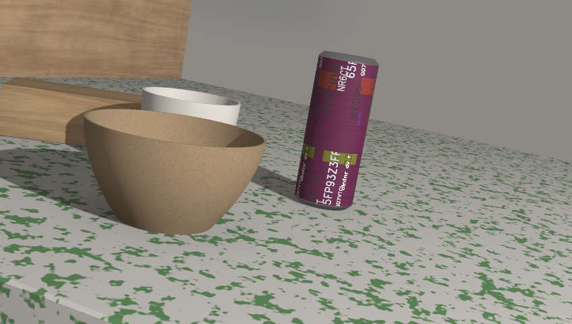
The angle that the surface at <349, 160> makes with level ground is 90°.
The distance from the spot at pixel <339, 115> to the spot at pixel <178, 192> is 19 centimeters.
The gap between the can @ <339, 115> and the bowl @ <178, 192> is 9 centimeters.
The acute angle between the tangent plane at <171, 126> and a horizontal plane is 80°.
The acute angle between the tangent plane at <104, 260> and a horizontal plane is 0°.
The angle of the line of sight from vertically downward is 79°.
